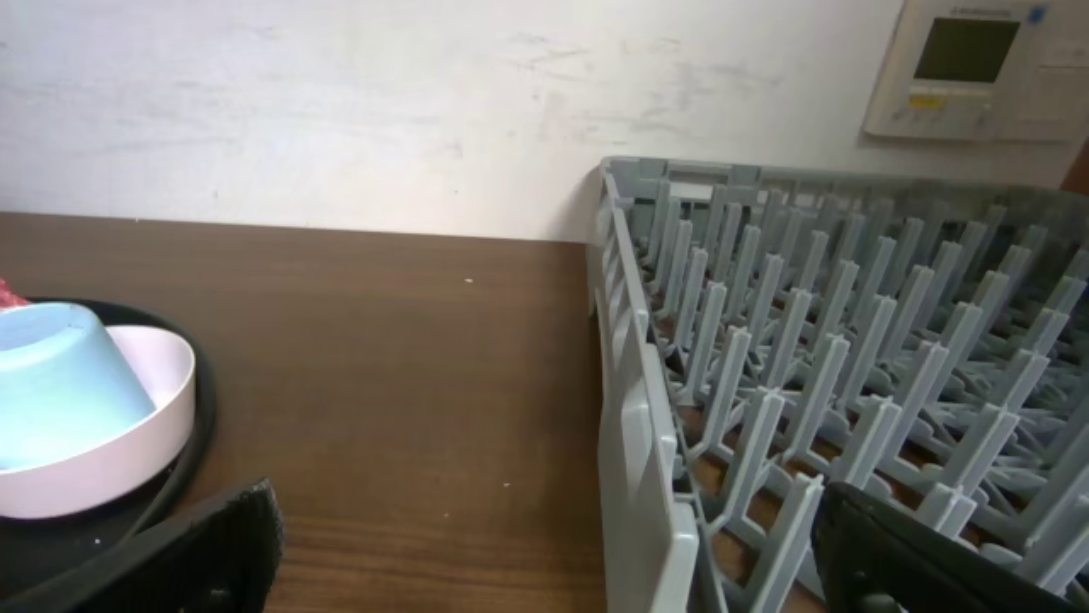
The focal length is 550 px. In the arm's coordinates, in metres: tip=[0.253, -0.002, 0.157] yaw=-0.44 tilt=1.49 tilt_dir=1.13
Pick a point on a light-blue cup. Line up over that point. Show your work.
Light-blue cup: pixel (74, 397)
Spot straight below the gripper: below the image
Offset right in the image ≈ -0.223 m
Offset up in the image ≈ 0.140 m
Image right, in the arm's axes = (cos(yaw), sin(yaw)) = (cos(-0.44), sin(-0.44)) = (0.905, -0.426)
Image up, in the arm's axes = (-sin(yaw), cos(yaw)) = (0.426, 0.905)
Move = offset right × image right + offset up × image up = -0.223 × (0.905, -0.426) + 0.140 × (0.426, 0.905) = (-0.142, 0.222) m
New position = tip + move = (0.253, -0.002) + (-0.142, 0.222) = (0.111, 0.220) m
Length of the move = √((-0.142)² + 0.222²) = 0.264 m
Lined up before moving (within 0.02 m)? 0.264 ≥ 0.02, so no
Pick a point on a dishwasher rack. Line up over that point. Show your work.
Dishwasher rack: pixel (909, 389)
Spot straight below the gripper: below the image
Offset right in the image ≈ 0.207 m
Offset up in the image ≈ 0.179 m
Image right, in the arm's axes = (cos(yaw), sin(yaw)) = (cos(-0.44), sin(-0.44)) = (0.905, -0.426)
Image up, in the arm's axes = (-sin(yaw), cos(yaw)) = (0.426, 0.905)
Move = offset right × image right + offset up × image up = 0.207 × (0.905, -0.426) + 0.179 × (0.426, 0.905) = (0.264, 0.074) m
New position = tip + move = (0.253, -0.002) + (0.264, 0.074) = (0.517, 0.072) m
Length of the move = √(0.264² + 0.074²) = 0.274 m
Lined up before moving (within 0.02 m)? 0.274 ≥ 0.02, so no
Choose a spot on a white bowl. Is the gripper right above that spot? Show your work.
White bowl: pixel (51, 491)
Spot straight below the gripper: below the image
Offset right in the image ≈ -0.226 m
Offset up in the image ≈ 0.115 m
Image right, in the arm's axes = (cos(yaw), sin(yaw)) = (cos(-0.44), sin(-0.44)) = (0.905, -0.426)
Image up, in the arm's axes = (-sin(yaw), cos(yaw)) = (0.426, 0.905)
Move = offset right × image right + offset up × image up = -0.226 × (0.905, -0.426) + 0.115 × (0.426, 0.905) = (-0.156, 0.200) m
New position = tip + move = (0.253, -0.002) + (-0.156, 0.200) = (0.097, 0.198) m
Length of the move = √((-0.156)² + 0.200²) = 0.254 m
Lined up (within 0.02 m)? 0.254 ≥ 0.02, so no
